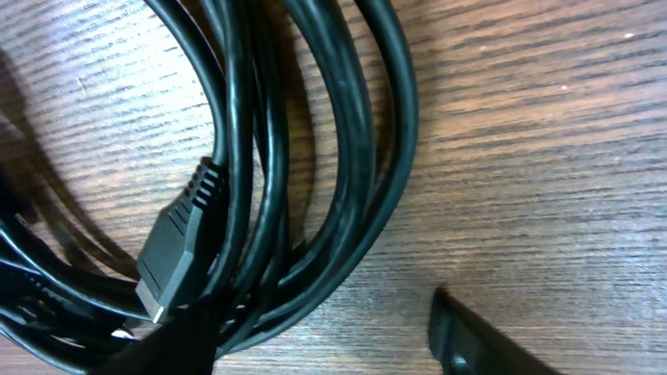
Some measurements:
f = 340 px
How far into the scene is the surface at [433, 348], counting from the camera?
I'd estimate 9.5 cm.

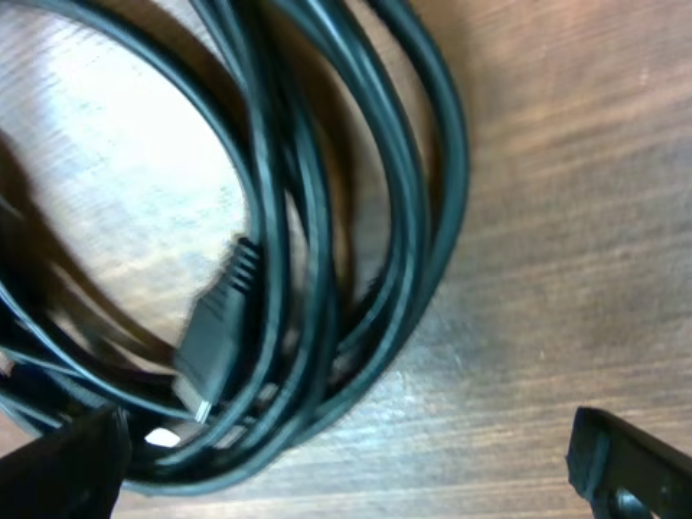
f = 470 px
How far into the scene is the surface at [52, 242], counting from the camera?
I'd estimate 13.5 cm.

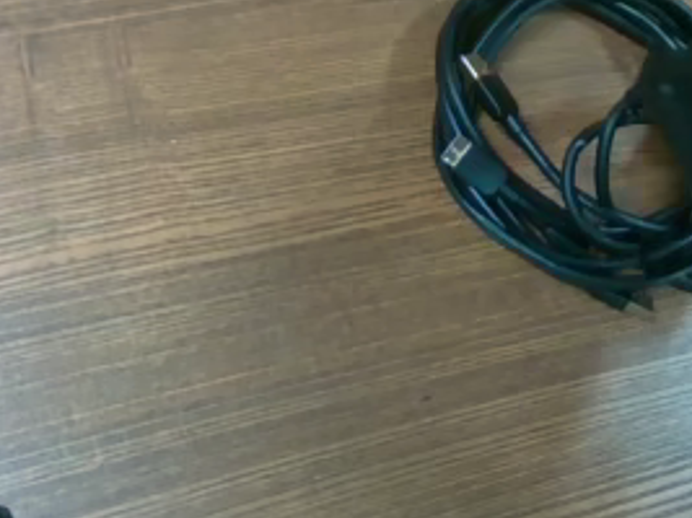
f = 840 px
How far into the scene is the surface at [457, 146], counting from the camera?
I'd estimate 34.0 cm.

